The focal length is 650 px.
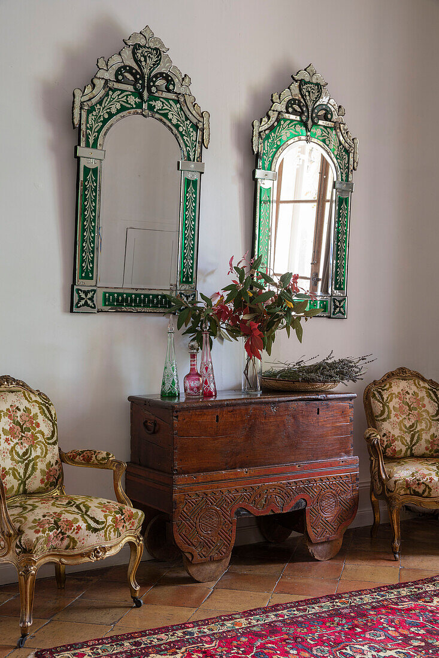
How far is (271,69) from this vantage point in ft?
13.1

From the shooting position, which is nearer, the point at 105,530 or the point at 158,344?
the point at 105,530

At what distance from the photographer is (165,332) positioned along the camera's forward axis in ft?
12.0

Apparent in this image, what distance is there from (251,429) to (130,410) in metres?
0.67

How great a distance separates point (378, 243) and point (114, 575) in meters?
2.71

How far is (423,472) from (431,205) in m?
2.00

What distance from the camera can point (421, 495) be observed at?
356 cm

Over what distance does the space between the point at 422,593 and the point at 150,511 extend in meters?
1.41

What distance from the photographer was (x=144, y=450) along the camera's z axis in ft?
11.0

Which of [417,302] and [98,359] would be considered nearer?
[98,359]

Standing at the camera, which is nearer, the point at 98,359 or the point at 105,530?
the point at 105,530

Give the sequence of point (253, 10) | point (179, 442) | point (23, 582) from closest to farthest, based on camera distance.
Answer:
point (23, 582) → point (179, 442) → point (253, 10)

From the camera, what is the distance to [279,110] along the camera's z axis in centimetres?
392

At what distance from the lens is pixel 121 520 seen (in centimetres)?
278

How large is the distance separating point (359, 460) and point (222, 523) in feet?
4.84

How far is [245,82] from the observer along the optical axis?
3.88 meters

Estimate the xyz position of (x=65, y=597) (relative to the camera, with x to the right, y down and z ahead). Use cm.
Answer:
(-71, 124, 299)

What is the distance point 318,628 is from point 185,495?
838mm

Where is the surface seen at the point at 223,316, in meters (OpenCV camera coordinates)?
(0.02, -0.07, 3.47)

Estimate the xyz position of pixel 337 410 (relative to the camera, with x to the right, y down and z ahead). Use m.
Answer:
(0.67, 0.46, 3.68)

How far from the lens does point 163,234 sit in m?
3.59

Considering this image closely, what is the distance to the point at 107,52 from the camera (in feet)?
11.3

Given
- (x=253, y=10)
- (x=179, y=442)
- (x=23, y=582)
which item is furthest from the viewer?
(x=253, y=10)
